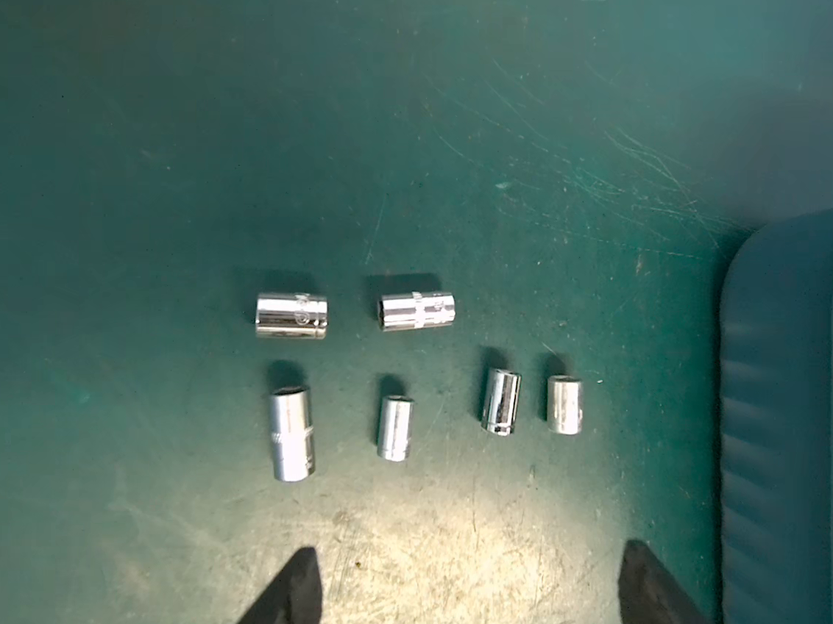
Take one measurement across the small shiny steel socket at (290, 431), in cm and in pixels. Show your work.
Actual size ≈ 2.8 cm
Opposite edges: (288, 387), (294, 480)
Apparent size = √((294 − 288)² + (480 − 387)²) = 93 px
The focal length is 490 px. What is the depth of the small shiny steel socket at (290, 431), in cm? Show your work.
Distance from the camera = focal length × actual size / apparent size = 490 × 2.8 / 93 = 14.8 cm
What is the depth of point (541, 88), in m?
0.192
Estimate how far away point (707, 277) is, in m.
0.223
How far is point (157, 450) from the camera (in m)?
0.147
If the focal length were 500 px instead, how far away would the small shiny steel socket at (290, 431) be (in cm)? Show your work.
Distance from the camera = focal length × actual size / apparent size = 500 × 2.8 / 93 = 15.1 cm
